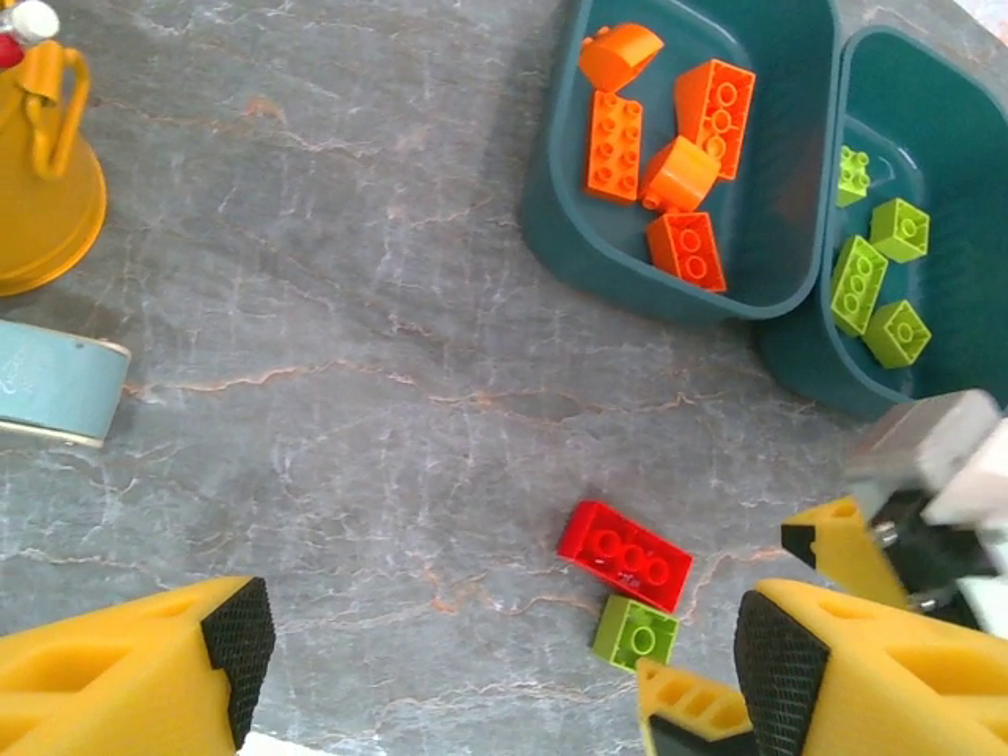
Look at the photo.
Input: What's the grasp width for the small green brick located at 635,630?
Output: 38 millimeters
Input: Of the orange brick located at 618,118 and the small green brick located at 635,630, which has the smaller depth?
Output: The small green brick
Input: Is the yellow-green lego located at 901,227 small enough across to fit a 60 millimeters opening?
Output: Yes
